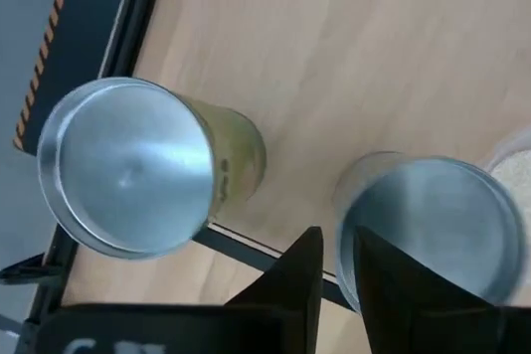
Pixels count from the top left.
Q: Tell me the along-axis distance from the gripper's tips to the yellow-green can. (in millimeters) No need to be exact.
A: 24
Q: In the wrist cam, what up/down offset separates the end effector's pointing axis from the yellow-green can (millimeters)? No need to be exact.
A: up 19
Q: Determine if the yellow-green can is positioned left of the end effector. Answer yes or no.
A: Yes
